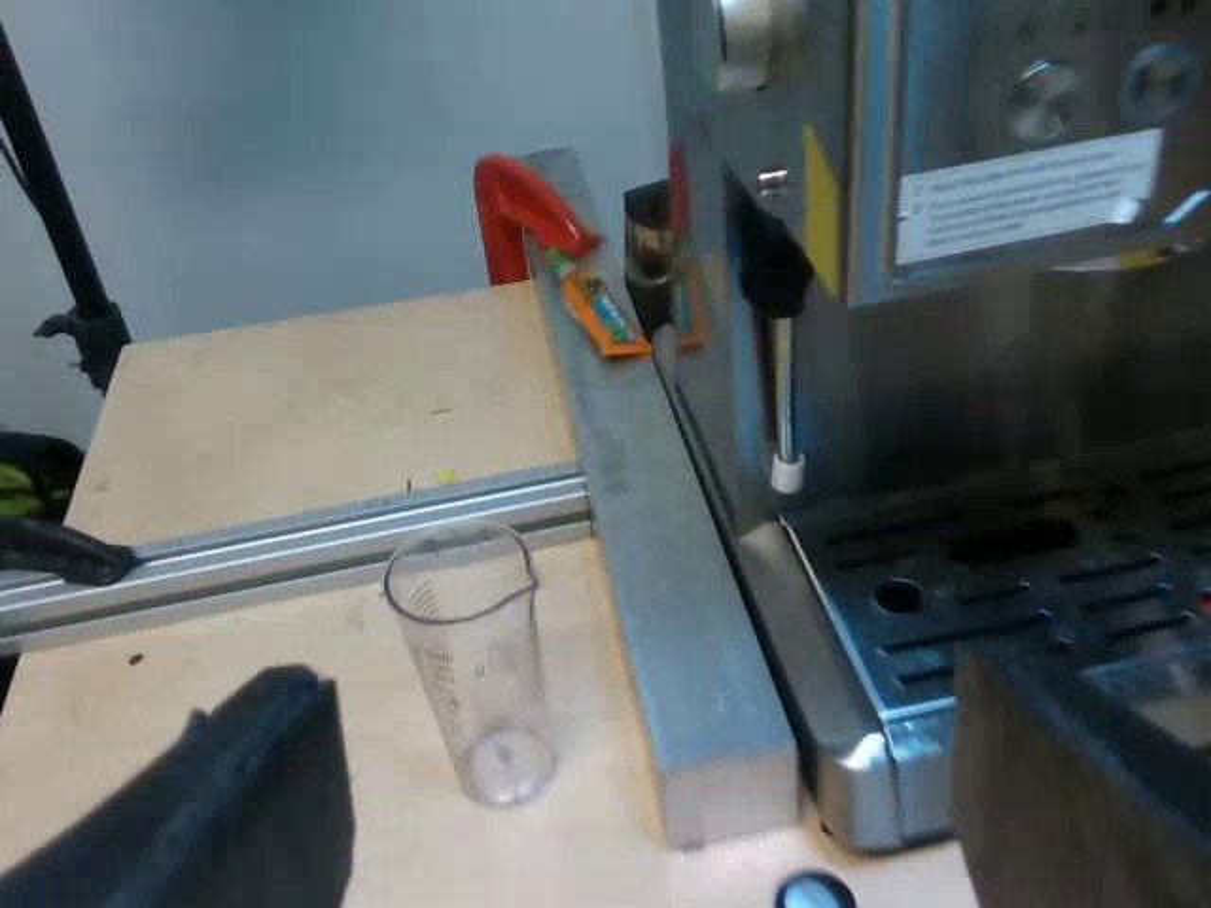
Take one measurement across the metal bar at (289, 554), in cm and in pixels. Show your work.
Physical size ≈ 3.6 cm
Edge pixels: (283, 522), (297, 594)
Apparent size = √((297 − 283)² + (594 − 522)²) = 73 px
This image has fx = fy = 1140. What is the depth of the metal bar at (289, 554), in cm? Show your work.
Distance = focal length × physical size ÷ apparent size = 1140 × 3.6 ÷ 73 = 56.2 cm
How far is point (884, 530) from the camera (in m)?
0.48
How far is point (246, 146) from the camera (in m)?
1.18
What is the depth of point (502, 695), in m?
0.42
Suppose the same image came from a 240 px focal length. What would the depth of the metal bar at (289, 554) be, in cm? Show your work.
Distance = focal length × physical size ÷ apparent size = 240 × 3.6 ÷ 73 = 11.8 cm
